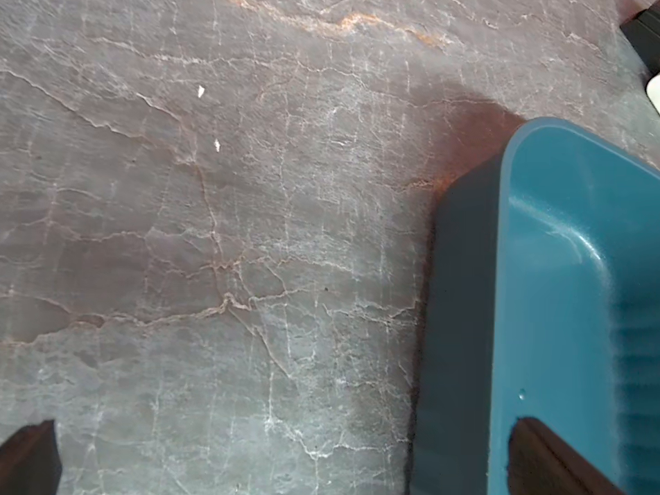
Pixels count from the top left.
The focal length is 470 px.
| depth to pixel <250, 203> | 23 centimeters |
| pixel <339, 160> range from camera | 26 centimeters |
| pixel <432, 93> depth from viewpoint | 31 centimeters |
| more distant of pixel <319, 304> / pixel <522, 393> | Pixel <522, 393> |
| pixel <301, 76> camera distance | 26 centimeters |
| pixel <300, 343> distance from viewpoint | 23 centimeters |
